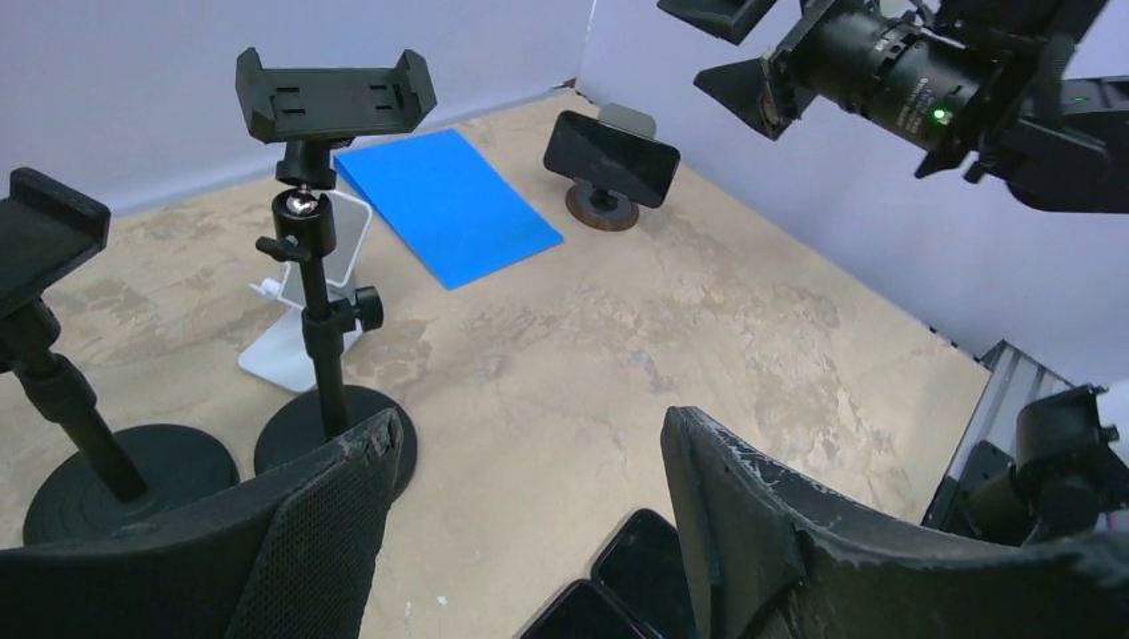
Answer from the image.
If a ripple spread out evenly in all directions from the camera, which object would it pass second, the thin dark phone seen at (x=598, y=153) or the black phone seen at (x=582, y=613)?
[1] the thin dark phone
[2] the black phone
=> 1
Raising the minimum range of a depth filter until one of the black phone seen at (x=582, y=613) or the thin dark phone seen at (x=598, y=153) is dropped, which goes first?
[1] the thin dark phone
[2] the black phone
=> 2
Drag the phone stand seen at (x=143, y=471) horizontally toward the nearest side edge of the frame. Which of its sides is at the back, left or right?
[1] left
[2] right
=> 2
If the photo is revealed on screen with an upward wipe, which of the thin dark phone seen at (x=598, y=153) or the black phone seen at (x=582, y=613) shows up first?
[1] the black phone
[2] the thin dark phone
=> 1
